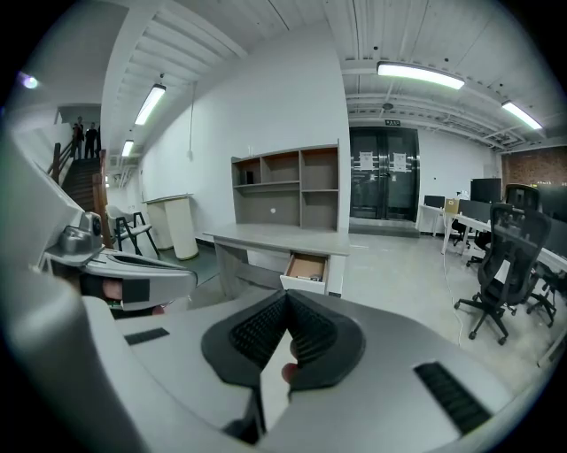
**Question:** The surface at (386, 203) is how far from the camera in cm? Number only.
**Answer:** 290.8

**Question:** Check which of the surface at (390, 200) and the surface at (267, 203) is farther from the camera.
**Answer:** surface at (390, 200)

**Question:** Tell me how far it is between the surface at (390, 200) and the surface at (275, 182). In cm, please. Number only.
**Answer:** 332.8

